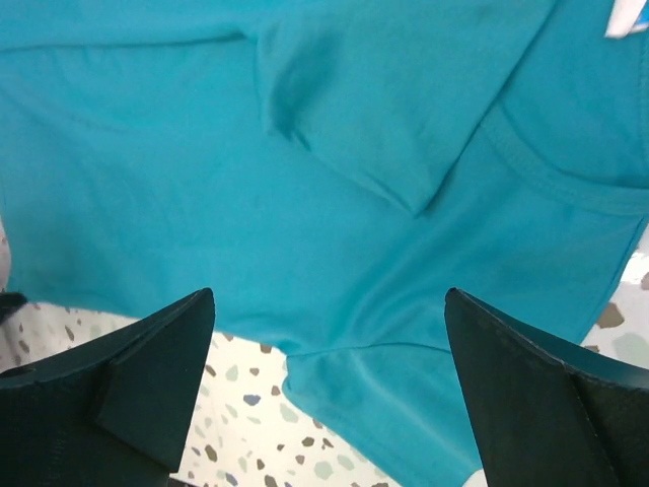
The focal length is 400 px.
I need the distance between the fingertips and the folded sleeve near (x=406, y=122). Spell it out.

thirteen centimetres

